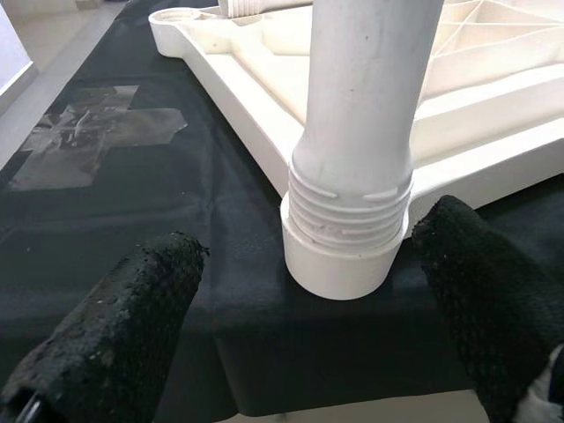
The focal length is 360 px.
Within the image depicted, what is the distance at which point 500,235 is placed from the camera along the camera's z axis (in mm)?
77

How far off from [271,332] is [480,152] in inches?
5.53

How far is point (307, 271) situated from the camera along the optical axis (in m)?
0.160

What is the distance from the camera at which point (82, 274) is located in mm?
179

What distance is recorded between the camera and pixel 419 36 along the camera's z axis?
3.46 inches

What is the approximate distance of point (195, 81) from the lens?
34.3 cm

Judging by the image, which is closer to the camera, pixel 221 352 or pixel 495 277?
pixel 495 277

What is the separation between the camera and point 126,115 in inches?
11.69

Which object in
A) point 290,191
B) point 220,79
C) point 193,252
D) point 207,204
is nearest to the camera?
point 193,252

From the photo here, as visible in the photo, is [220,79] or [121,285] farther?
[220,79]

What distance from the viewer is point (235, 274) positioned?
0.179m

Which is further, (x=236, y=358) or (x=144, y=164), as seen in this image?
(x=144, y=164)

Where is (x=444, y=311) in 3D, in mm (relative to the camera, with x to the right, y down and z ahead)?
(38, 23, 85)

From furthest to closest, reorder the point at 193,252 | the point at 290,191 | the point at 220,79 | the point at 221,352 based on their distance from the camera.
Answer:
the point at 220,79, the point at 221,352, the point at 290,191, the point at 193,252

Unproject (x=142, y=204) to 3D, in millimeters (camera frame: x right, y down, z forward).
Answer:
(-87, -5, 217)

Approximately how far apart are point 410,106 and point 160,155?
0.645 feet

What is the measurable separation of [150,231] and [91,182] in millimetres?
67

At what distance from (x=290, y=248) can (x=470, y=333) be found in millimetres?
95

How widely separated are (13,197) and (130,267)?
0.668 feet

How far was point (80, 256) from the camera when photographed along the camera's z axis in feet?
0.613

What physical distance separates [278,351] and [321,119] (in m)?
0.114

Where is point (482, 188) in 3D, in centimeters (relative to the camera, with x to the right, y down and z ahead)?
(10.4, -1.3, 18.9)

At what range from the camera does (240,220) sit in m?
0.206
